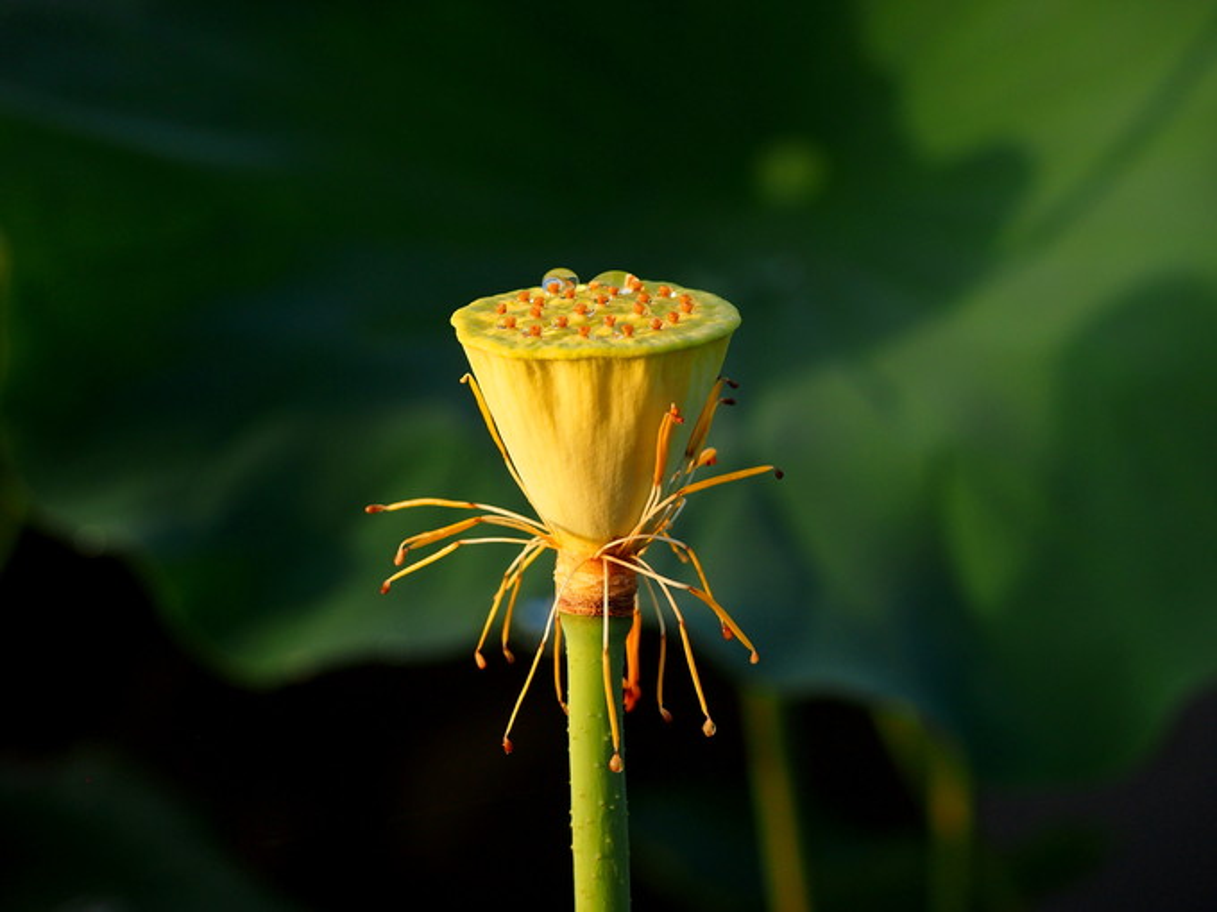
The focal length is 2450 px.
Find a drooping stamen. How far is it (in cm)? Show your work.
Pixel: (609, 676)
Edge pixels: (602, 562), (616, 771)
Span in pixels = sqrt((616 - 602)**2 + (771 - 562)**2) = 209 px
Actual span ~ 2.9 cm
Depth = focal length * actual span / span in pixels = 2450 * 2.9 / 209 = 34.0 cm
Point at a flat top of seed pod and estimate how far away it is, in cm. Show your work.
Pixel: (593, 317)
Edge pixels: (453, 324), (736, 313)
Span in pixels = sqrt((736 - 453)**2 + (324 - 313)**2) = 283 px
Actual span ~ 4.0 cm
Depth = focal length * actual span / span in pixels = 2450 * 4.0 / 283 = 34.6 cm
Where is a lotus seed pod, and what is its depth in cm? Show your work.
Pixel: (593, 388)
Edge pixels: (546, 524), (629, 274)
Span in pixels = sqrt((629 - 546)**2 + (524 - 274)**2) = 263 px
Actual span ~ 3.7 cm
Depth = focal length * actual span / span in pixels = 2450 * 3.7 / 263 = 34.5 cm
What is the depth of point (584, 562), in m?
0.351
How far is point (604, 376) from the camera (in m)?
0.336
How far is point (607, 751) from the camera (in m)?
0.343
